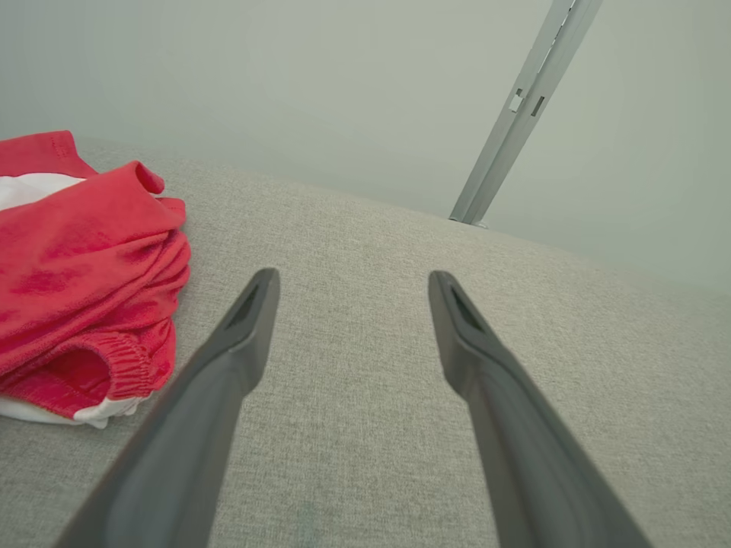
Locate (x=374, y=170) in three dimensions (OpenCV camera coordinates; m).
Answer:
(0.017, -0.201, 0.719)

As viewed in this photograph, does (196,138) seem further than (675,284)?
Yes

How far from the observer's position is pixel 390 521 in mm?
174

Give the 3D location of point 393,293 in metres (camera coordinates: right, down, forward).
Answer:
(0.021, 0.015, 0.295)

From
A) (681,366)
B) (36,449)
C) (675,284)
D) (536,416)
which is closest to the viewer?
(536,416)

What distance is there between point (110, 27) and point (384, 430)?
2.393 feet

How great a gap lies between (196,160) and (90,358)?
0.29 meters

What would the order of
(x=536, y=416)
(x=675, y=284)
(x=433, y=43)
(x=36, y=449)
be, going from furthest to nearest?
(x=433, y=43) > (x=675, y=284) > (x=36, y=449) > (x=536, y=416)

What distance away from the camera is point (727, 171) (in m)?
0.75

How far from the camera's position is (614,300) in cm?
40.9

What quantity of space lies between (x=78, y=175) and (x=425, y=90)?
0.55 meters

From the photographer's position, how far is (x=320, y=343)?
0.23 metres

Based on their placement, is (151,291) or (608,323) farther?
(608,323)

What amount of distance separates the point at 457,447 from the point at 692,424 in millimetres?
208

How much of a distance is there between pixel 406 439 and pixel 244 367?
0.505 ft

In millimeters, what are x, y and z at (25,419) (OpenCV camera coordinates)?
(-151, 65, 151)

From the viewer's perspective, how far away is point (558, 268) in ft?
1.44

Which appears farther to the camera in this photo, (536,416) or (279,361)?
(279,361)

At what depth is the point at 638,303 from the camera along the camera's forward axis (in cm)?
42.5

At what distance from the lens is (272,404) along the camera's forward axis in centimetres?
19.6

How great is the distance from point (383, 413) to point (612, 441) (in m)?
0.16

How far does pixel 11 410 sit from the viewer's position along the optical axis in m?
0.15

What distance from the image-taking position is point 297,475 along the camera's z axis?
0.17 metres
